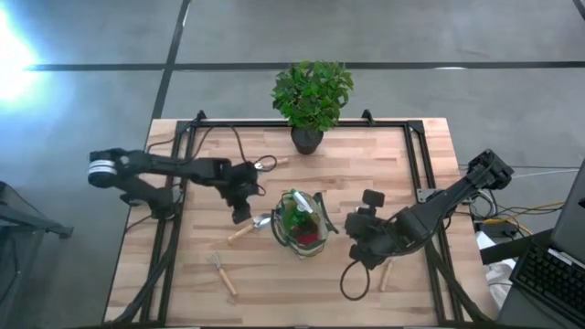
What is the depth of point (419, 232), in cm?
60.3
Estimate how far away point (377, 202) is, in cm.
76.9
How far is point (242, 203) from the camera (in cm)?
91.8
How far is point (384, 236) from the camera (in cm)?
65.6
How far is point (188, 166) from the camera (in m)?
0.764
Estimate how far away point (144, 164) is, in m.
0.691
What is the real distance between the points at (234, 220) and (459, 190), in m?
0.595
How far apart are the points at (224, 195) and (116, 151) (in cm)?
31.2
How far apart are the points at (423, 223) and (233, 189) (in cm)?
53.3
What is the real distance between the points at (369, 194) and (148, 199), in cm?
63.5
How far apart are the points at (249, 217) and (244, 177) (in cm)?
12.9
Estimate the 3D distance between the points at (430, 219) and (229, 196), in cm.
55.7
